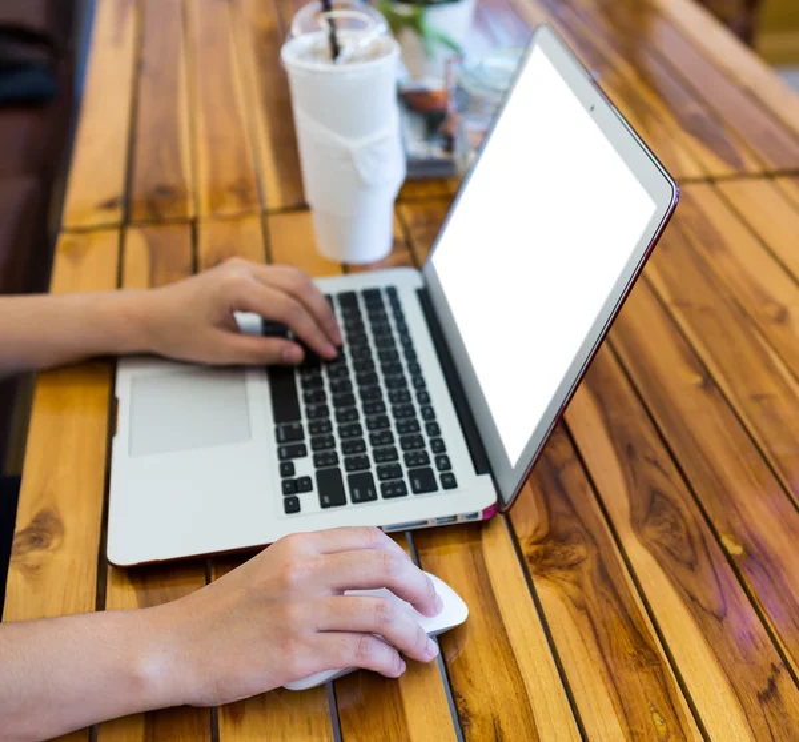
The plastic cup — depth?
[1] 98.7 cm [2] 34.1 cm [3] 168.0 cm [4] 58.0 cm
1
At what distance from the camera does the silver laptop lid appear?
[1] 82.9 cm [2] 42.9 cm [3] 160.0 cm [4] 22.2 cm
1
What's the distance from my viewpoint to the white computer mouse?
[1] 42.5 cm [2] 76.0 cm
2
Of the laptop keyboard and the spot at pixel x=771, y=111, which lies nearer to the camera?
[1] the laptop keyboard [2] the spot at pixel x=771, y=111
1
Tell me the distance from the viewpoint to the spot at pixel x=464, y=410.
[1] 87.7 cm [2] 174.8 cm [3] 44.0 cm [4] 22.1 cm
1
distance camera the spot at pixel x=699, y=124
[1] 55.8 cm [2] 121.7 cm
2
The silver laptop lid near x=543, y=251 and the laptop keyboard near x=360, y=412: distance?
[1] 10.9 cm [2] 16.3 cm
2
